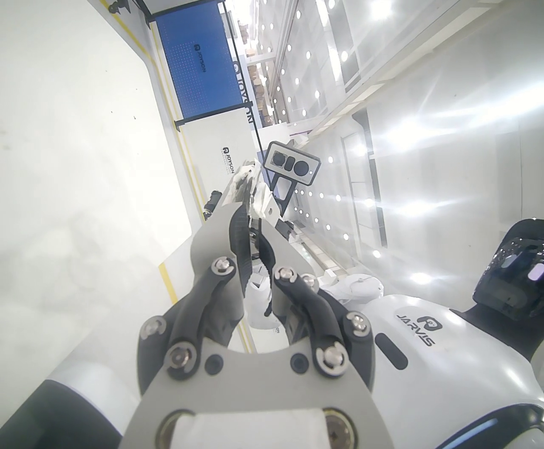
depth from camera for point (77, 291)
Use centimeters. 25.2 centimeters or so.
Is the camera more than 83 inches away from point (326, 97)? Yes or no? Yes
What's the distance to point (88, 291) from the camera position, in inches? It's 10.6 inches away.
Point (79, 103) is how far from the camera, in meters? About 0.315 meters from the camera.
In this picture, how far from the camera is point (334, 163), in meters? Around 5.440 meters.
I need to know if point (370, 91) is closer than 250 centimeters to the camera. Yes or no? No
